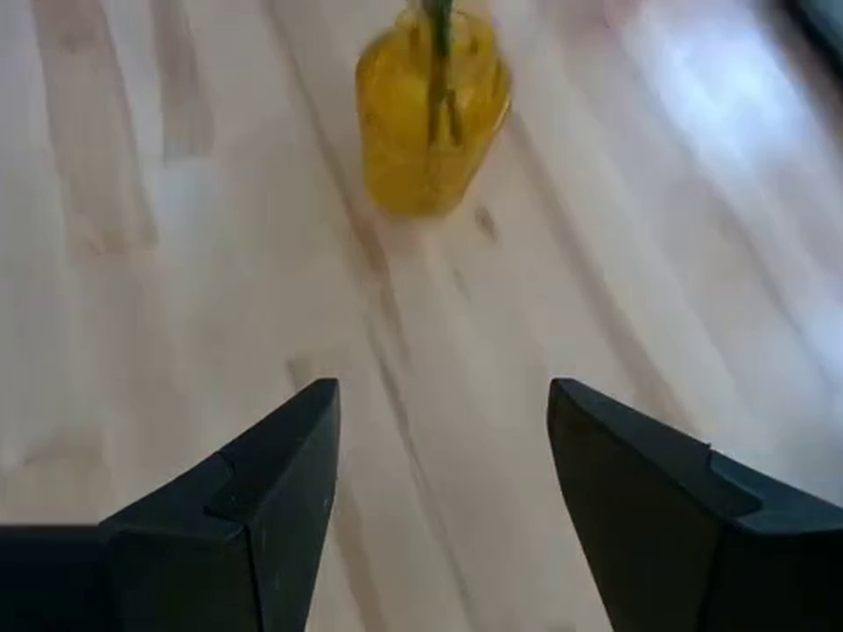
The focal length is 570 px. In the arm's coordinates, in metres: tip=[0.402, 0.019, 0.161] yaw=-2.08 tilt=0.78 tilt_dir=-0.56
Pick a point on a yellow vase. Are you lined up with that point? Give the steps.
Yellow vase: at (425, 139)
Going straight down, the gripper lands at: (406, 495)
Error right in the picture ≈ 0.003 m
Error up in the picture ≈ 0.144 m
Picture right, in the arm's axes = (cos(yaw), sin(yaw)) = (cos(-2.08), sin(-2.08)) = (-0.487, -0.873)
Picture up, in the arm's axes = (-sin(yaw), cos(yaw)) = (0.873, -0.487)
Move = error right × picture right + error up × picture up = 0.003 × (-0.487, -0.873) + 0.144 × (0.873, -0.487) = (0.124, -0.073) m
Goal = tip + move = (0.402, 0.019) + (0.124, -0.073) = (0.526, -0.054) m
Distance to move = √(0.124² + (-0.073)²) = 0.144 m
Lined up (within 0.02 m)? 0.144 ≥ 0.02, so no
